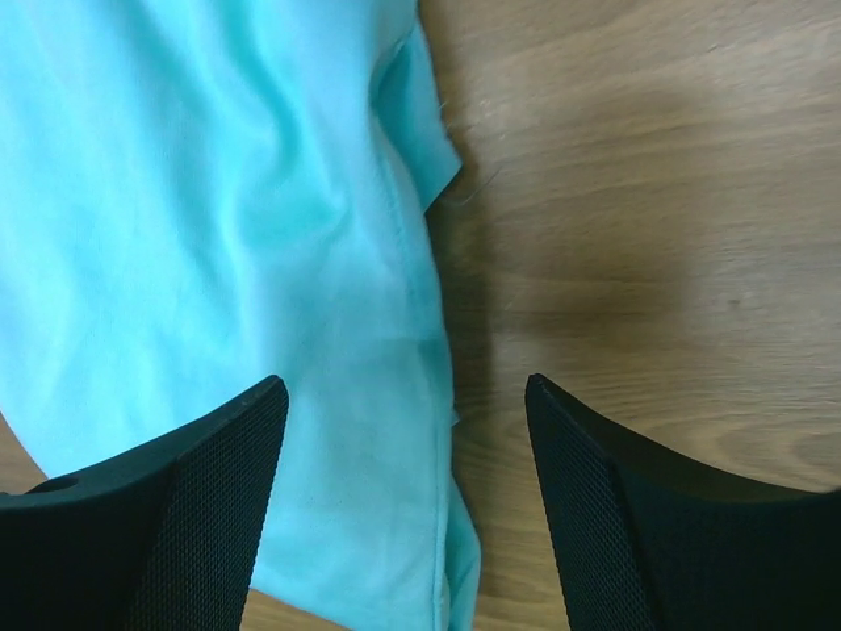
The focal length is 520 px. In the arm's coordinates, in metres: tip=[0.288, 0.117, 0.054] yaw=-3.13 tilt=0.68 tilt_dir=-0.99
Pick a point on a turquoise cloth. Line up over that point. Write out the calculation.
Turquoise cloth: pixel (224, 170)
Going straight down, the gripper lands at: (438, 353)
Offset right in the picture ~ -0.073 m
Offset up in the picture ~ 0.059 m
Picture right, in the arm's axes = (cos(yaw), sin(yaw)) = (cos(-3.13), sin(-3.13)) = (-1.000, -0.012)
Picture up, in the arm's axes = (-sin(yaw), cos(yaw)) = (0.012, -1.000)
Move = offset right * picture right + offset up * picture up = -0.073 * (-1.000, -0.012) + 0.059 * (0.012, -1.000) = (0.074, -0.058) m
New position = tip + move = (0.288, 0.117) + (0.074, -0.058) = (0.362, 0.059) m
Distance to move = sqrt(0.074**2 + (-0.058)**2) = 0.094 m
Lined up before the move (within 0.02 m)? 0.094 >= 0.02, so no
